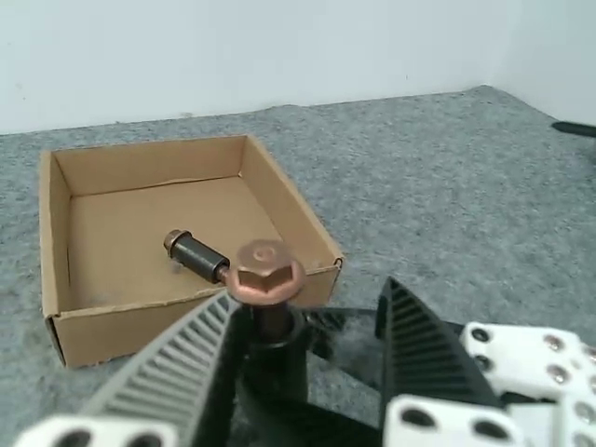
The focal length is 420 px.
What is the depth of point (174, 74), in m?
0.48
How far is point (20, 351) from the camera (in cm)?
23.5
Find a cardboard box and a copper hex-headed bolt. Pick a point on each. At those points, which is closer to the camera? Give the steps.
Cardboard box: pixel (113, 199), depth ≈ 35.1 cm
Copper hex-headed bolt: pixel (267, 275), depth ≈ 11.1 cm
Compare the depths: 11.1 < 35.1
Answer: copper hex-headed bolt
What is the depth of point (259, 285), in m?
0.11
